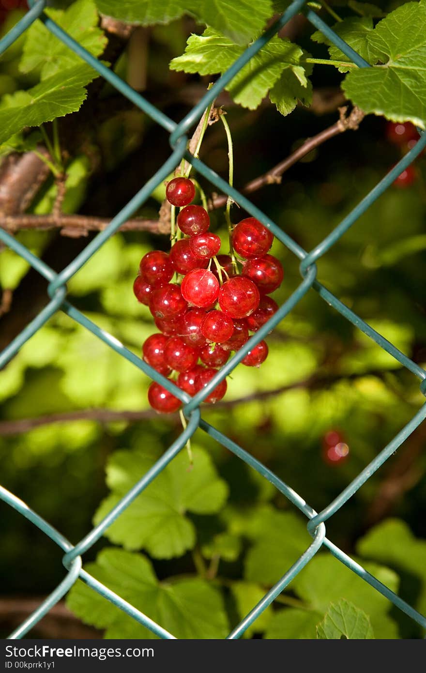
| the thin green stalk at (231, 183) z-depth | 21.2cm. |
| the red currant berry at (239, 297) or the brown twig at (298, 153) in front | The red currant berry. |
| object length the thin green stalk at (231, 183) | 3.7cm. |
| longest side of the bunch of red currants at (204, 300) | 5.5cm. |
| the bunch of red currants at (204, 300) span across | 3.5cm. |
